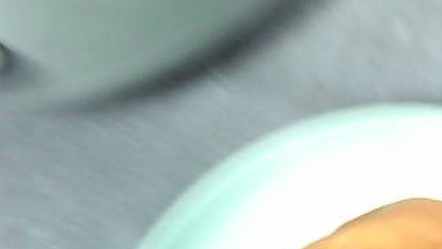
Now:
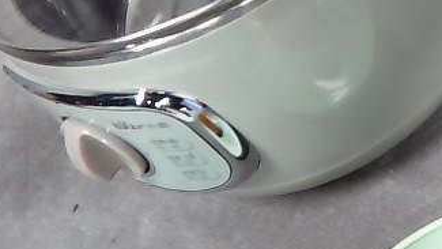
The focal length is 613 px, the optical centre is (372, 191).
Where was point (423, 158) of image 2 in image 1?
[256, 56]
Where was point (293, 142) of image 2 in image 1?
[60, 32]
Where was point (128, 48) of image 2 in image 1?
out of view
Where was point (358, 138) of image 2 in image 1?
[159, 28]
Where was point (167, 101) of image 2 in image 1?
out of view
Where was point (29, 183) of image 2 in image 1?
out of view
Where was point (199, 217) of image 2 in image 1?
out of view
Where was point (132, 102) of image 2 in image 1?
out of view
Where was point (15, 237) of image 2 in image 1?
out of view
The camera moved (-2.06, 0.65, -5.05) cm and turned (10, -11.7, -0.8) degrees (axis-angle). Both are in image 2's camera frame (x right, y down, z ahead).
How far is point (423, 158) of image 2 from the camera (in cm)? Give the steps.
Match in image 1: (256, 56)
Lens distortion: small
Without the rotation = (256, 56) rotated by (-10, 11.7, 0.8) degrees = (385, 166)
Disparity in x = 385 - 423 = -38 px
Pixels from centre = 385 - 372 = 13 px
Depth = (focal length * move right - pixels from centre * move ahead) / disparity = (613 * (-2.06) - 13 * (-5.05)) / (-38) = (-1262.78 - (-65.65)) / (-38) = -1197.13 / (-38) = 31.5 cm
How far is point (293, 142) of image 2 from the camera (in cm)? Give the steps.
Match in image 1: (60, 32)
Lens distortion: small
Without the rotation = (60, 32) rotated by (-10, 11.7, 0.8) degrees = (212, 147)
Disparity in x = 212 - 293 = -81 px
Pixels from centre = 212 - 372 = -160 px
Depth = (focal length * move right - pixels from centre * move ahead) / disparity = (613 * (-2.06) - (-160) * (-5.05)) / (-81) = (-1262.78 - 808) / (-81) = -2070.78 / (-81) = 25.6 cm
